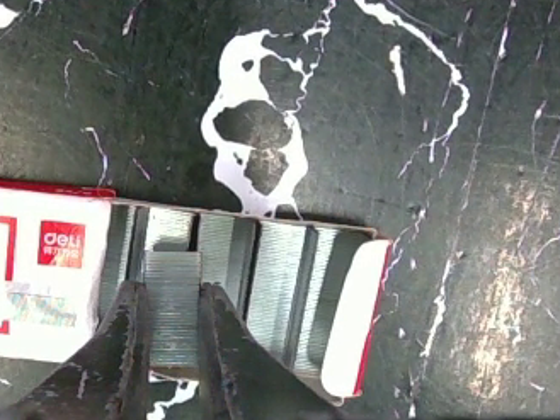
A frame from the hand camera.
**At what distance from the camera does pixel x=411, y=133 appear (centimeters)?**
Looks like 16.1cm.

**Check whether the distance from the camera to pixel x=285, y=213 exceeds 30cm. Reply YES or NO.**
NO

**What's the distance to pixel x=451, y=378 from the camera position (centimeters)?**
17.2cm from the camera.

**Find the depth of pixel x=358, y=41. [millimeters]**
About 157mm from the camera.

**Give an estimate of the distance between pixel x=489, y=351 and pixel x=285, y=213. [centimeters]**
6.2cm or so.

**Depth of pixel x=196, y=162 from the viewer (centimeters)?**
I'd say 15.5cm.

